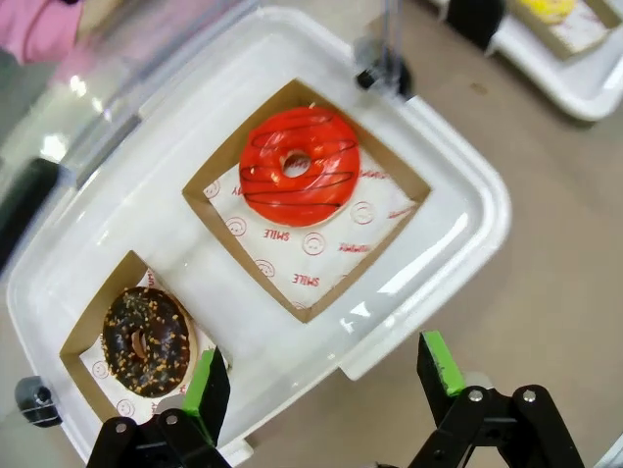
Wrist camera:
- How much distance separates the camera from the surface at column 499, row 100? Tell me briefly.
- Close to 10.7 inches.
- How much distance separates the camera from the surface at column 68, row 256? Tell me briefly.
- Close to 12.4 inches.
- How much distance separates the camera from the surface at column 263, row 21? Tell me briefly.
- Close to 11.8 inches.
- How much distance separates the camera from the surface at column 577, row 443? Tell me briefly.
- Close to 8.4 inches.
